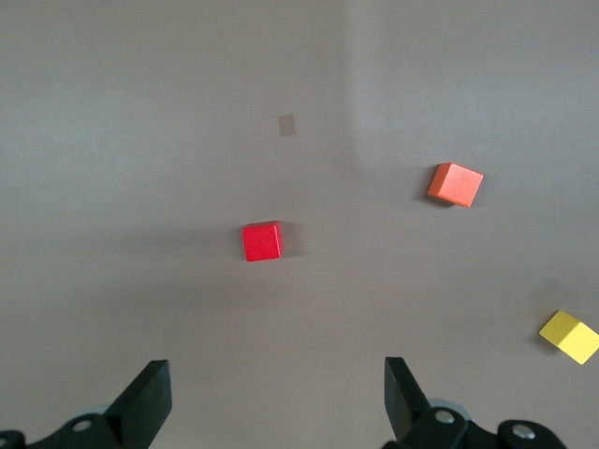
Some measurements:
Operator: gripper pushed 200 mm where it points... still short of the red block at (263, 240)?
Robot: Yes
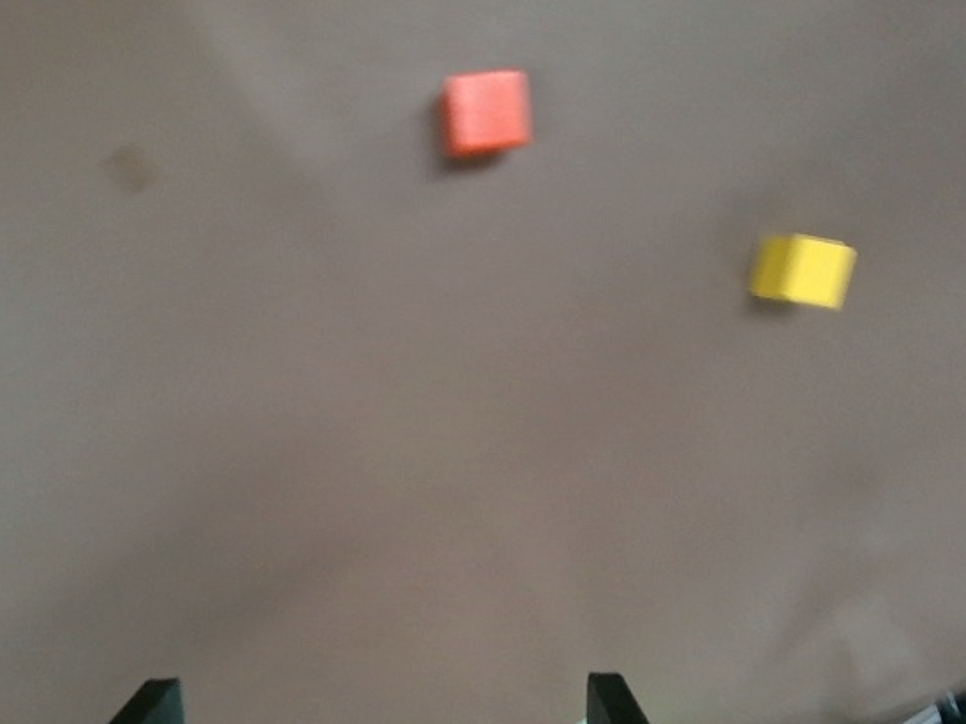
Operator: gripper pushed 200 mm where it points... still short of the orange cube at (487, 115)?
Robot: Yes
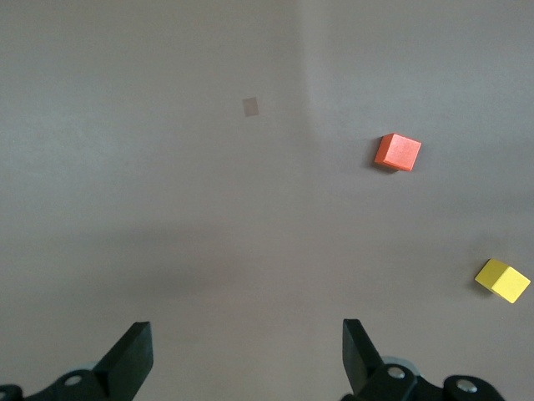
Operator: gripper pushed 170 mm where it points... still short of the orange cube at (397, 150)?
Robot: Yes
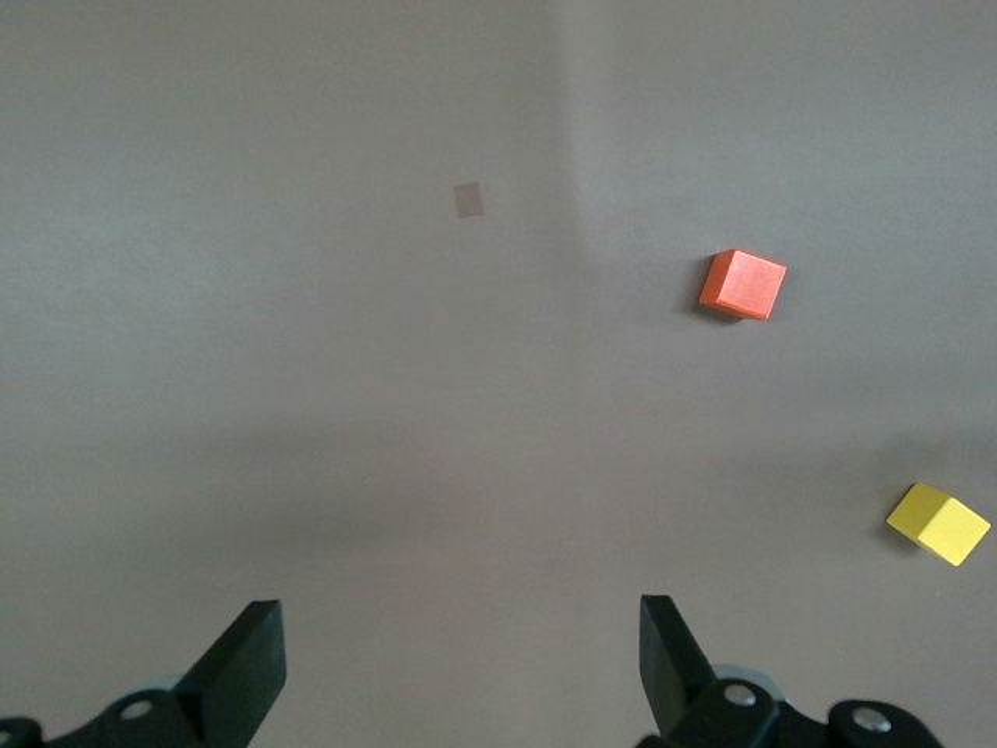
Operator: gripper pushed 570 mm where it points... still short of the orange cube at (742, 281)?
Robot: No
